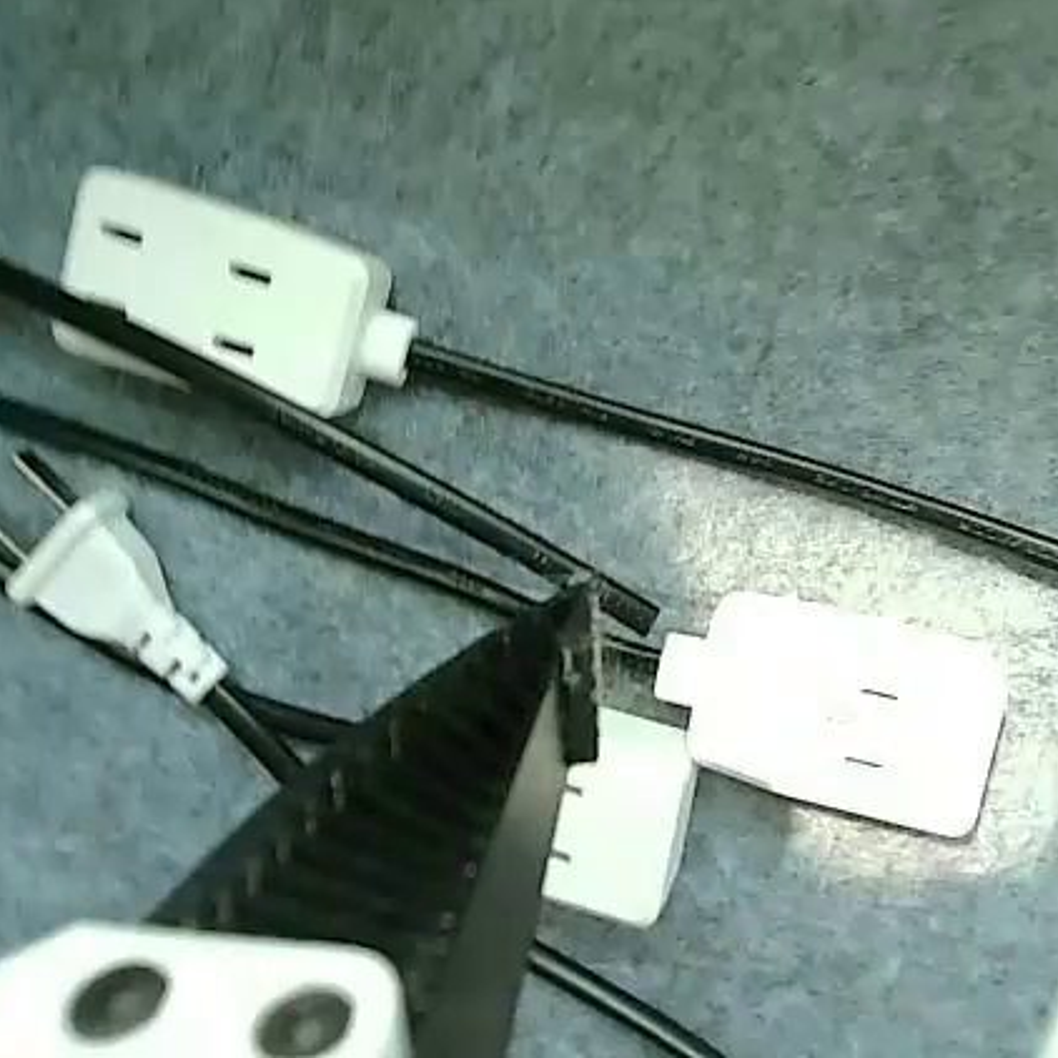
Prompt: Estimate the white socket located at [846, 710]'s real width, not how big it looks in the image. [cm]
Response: It's about 3.5 cm across.

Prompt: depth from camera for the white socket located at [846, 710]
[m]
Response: Somewhere near 0.198 m.

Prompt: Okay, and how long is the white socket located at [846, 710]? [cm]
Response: Approximately 6.2 cm.

